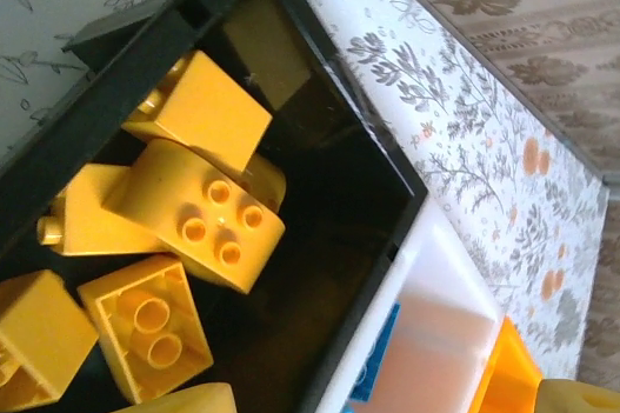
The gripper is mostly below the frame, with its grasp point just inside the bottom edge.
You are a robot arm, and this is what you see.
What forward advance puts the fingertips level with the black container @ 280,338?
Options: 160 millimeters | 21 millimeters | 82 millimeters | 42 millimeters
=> 82 millimeters
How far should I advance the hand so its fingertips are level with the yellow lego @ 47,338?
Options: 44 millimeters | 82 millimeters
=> 44 millimeters
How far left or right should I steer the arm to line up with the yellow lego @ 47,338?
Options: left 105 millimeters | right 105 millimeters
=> left 105 millimeters
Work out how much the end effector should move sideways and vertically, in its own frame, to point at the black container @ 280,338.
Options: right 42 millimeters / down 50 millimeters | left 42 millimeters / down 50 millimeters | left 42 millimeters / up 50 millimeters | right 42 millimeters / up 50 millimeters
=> left 42 millimeters / down 50 millimeters
